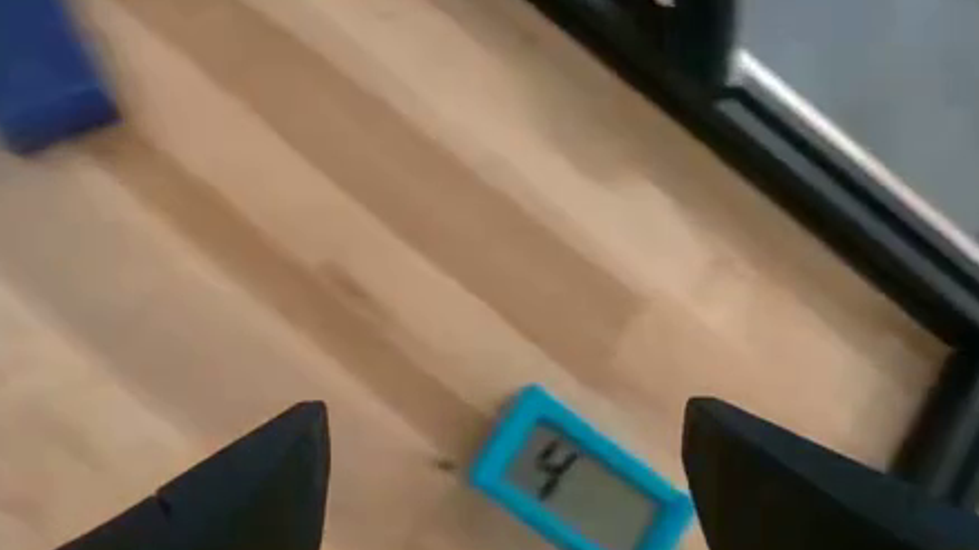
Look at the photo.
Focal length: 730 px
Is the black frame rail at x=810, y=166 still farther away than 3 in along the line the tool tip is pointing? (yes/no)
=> Yes
